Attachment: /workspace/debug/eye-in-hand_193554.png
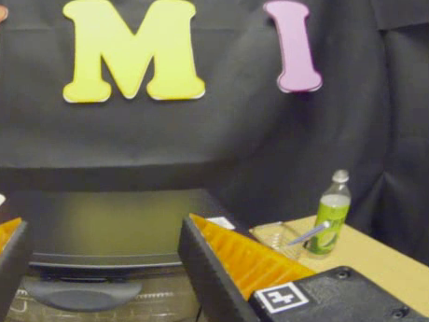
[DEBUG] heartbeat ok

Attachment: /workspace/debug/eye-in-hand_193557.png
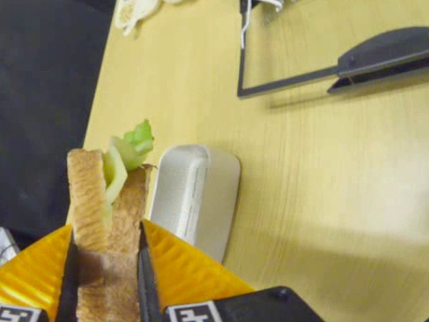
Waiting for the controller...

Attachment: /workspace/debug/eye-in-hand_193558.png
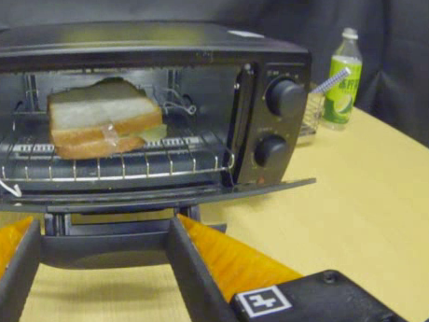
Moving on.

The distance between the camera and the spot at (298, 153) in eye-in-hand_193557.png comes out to 26.3 cm.
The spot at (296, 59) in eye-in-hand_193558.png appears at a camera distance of 24.5 cm.
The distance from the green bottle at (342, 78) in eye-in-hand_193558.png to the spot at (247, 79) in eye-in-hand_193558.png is 28.1 cm.
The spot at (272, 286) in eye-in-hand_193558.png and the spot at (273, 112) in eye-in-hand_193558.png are 19.6 cm apart.
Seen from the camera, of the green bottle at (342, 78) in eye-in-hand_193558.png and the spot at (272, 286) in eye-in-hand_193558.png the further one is the green bottle at (342, 78) in eye-in-hand_193558.png.
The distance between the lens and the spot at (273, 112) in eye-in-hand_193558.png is 26.0 cm.
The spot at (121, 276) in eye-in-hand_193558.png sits 22.5 cm from the camera.
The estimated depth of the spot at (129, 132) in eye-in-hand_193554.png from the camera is 64.7 cm.
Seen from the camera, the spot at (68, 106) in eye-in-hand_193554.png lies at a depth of 59.0 cm.
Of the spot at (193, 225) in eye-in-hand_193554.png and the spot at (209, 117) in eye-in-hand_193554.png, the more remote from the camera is the spot at (209, 117) in eye-in-hand_193554.png.
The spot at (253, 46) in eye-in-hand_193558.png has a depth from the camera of 23.4 cm.
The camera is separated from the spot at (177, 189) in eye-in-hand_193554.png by 69.9 cm.
